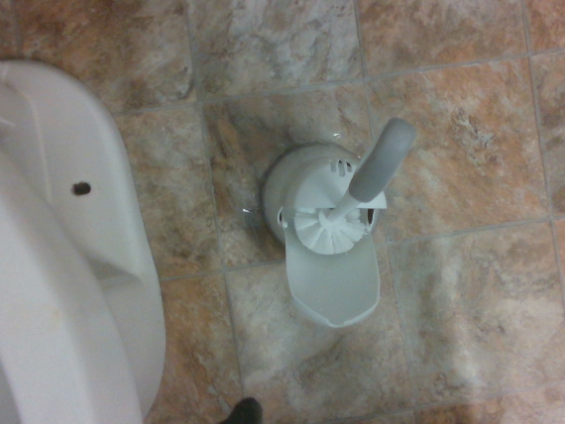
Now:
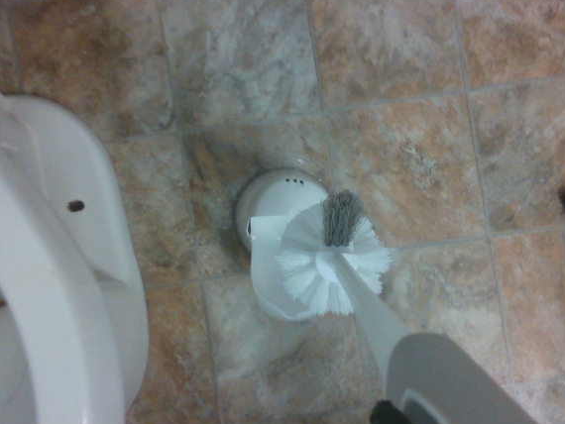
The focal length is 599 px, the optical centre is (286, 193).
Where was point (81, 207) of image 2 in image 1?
[88, 190]
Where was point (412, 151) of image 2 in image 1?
[466, 122]
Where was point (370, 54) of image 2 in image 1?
[420, 13]
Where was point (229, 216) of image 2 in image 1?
[255, 198]
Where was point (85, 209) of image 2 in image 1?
[92, 193]
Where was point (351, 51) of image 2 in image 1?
[399, 8]
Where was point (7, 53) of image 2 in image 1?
[1, 10]
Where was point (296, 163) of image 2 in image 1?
[332, 138]
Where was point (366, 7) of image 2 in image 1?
out of view
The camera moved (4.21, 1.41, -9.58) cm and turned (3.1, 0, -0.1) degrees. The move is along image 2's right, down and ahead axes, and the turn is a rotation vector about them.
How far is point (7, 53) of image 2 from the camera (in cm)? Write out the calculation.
Same point in image 1: (1, 10)
Lens distortion: small
With the camera's turn undone = (1, 10) rotated by (-3.1, 0, 0.1) degrees = (6, 44)
Parallax in y = 44 - 53 = -9 px, too small to triangulate
Depth ~ 80.0 cm
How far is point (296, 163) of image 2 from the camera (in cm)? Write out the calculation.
Same point in image 1: (332, 138)
Lens distortion: small
With the camera's turn undone = (332, 138) rotated by (-3.1, 0, 0.1) degrees = (332, 171)
Parallax in x = 332 - 296 = 36 px
Pixels from centre = 332 - 286 = 46 px
Depth = (focal length * move right - pixels from centre * move ahead) / parallax = (599 * 4.21 - 46 * (-9.58)) / 36 = (2521.79 - (-440.68)) / 36 = 2962.47 / 36 = 82.3 cm
